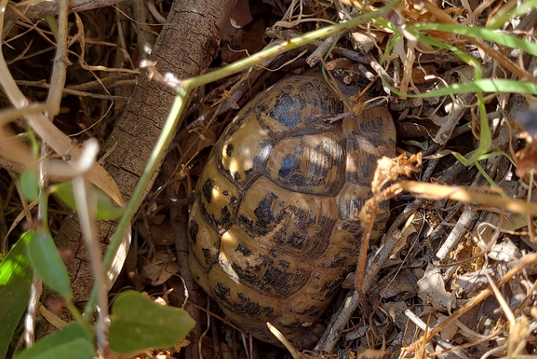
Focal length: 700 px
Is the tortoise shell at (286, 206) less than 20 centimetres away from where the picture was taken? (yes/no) no
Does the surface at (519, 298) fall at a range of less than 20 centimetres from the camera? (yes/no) no
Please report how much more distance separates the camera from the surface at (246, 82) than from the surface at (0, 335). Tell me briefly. Roughly 11.1 centimetres.
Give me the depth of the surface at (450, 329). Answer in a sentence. Its depth is about 34.7 centimetres.
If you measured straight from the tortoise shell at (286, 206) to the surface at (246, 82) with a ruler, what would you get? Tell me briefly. Best guess: 9.1 centimetres.
